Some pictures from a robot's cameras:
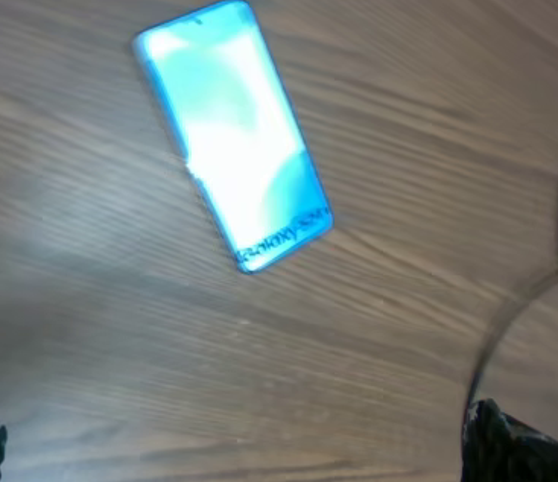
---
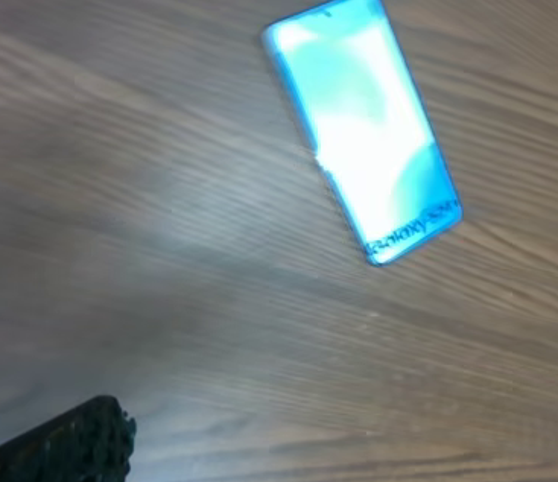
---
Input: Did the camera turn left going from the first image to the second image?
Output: yes
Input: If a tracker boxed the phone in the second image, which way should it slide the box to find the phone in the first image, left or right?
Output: left
